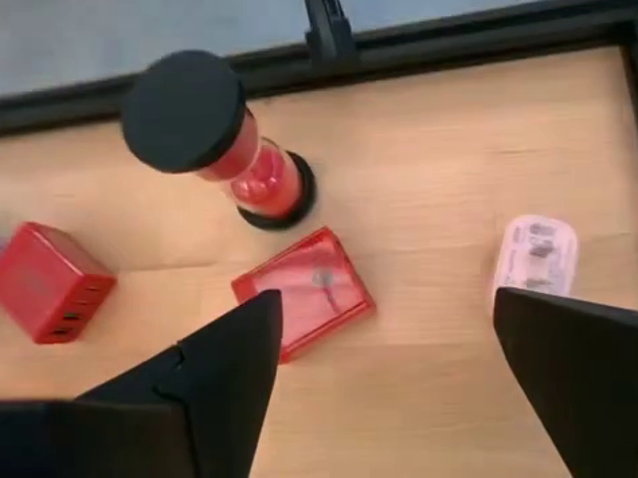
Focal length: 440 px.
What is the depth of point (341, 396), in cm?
21.4
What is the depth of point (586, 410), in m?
0.073
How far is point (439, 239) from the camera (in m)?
0.221
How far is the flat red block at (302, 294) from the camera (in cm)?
21.0
